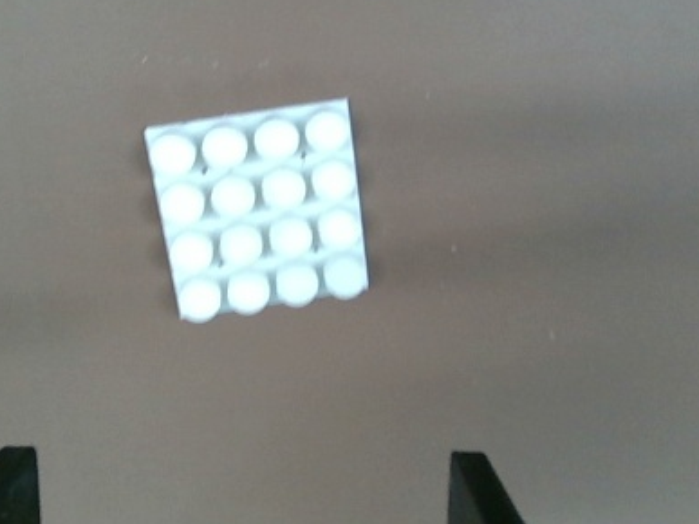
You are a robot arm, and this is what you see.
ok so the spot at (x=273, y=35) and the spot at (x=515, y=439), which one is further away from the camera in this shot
spot at (x=515, y=439)

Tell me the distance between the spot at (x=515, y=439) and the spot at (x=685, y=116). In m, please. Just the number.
0.256

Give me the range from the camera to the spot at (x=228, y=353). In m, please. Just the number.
0.478

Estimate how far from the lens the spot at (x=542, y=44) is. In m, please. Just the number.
0.443

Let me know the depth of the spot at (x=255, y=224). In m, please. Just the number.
0.448

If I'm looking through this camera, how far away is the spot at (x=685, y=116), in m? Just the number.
0.473

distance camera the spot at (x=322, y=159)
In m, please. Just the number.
0.440

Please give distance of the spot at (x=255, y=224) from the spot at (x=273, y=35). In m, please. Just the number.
0.120

